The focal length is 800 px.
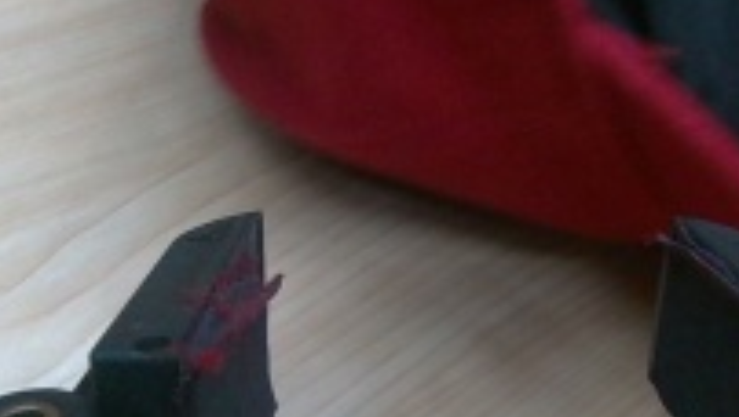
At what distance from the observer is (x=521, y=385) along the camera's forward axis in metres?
0.182

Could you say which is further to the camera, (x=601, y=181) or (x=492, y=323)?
(x=492, y=323)

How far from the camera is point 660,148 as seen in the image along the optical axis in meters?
0.134

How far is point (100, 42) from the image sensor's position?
0.778 ft

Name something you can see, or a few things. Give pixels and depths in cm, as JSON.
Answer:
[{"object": "red cap", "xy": [495, 34], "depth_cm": 14.6}]

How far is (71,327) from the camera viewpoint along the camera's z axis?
18.2cm

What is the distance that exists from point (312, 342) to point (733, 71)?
0.105 meters

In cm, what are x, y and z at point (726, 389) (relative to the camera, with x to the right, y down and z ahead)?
(4.0, 2.0, 8.6)

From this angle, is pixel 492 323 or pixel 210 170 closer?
pixel 492 323

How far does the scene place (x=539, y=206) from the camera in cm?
16.9

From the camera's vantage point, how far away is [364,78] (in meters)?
0.169

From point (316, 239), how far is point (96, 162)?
6.2cm

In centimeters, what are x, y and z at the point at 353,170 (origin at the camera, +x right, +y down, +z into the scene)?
(-0.4, -1.0, 21.6)

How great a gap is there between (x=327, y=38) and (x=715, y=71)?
0.250ft

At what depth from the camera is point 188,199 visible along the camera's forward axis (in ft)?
0.675

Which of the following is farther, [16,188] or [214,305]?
[16,188]

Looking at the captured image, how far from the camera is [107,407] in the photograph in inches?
2.88

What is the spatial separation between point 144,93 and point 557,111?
0.126 meters
